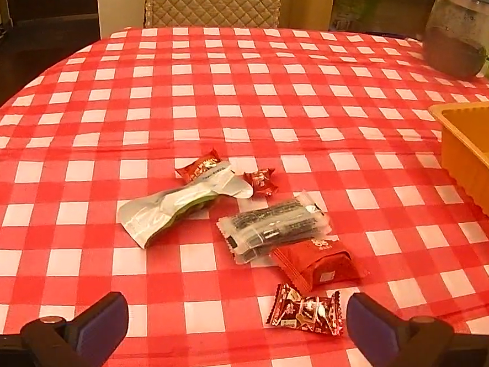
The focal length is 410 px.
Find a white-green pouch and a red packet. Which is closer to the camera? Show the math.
White-green pouch: pixel (177, 208), depth ~ 33.1 cm
Red packet: pixel (321, 266), depth ~ 29.9 cm
Compare the depths: 29.9 < 33.1
Closer: red packet
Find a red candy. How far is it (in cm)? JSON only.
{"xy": [304, 317], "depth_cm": 27.8}
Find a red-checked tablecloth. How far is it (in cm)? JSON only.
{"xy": [194, 98], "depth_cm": 50.8}
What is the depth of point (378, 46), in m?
0.704
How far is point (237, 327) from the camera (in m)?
0.281
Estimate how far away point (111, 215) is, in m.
0.351
